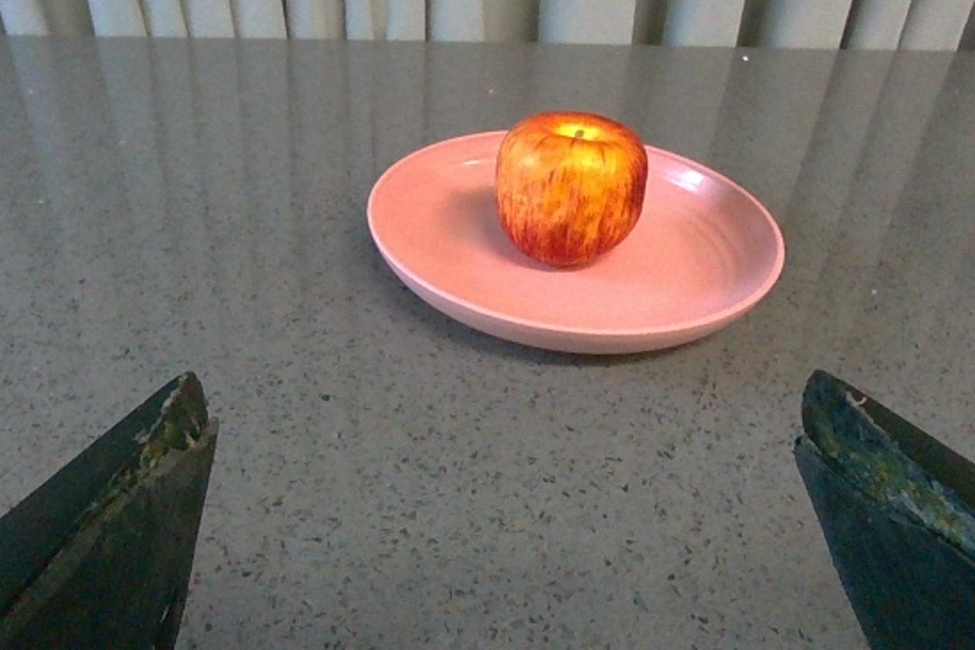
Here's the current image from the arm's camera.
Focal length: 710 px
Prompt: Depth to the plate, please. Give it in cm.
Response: In camera coordinates, the plate has a depth of 33.0 cm.

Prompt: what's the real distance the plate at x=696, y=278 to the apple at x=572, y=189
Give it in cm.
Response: In the real scene, the plate and the apple are separated by 8.1 cm, point to point.

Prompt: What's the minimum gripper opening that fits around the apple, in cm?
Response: The physical width of the apple comes out to 6.6 cm.

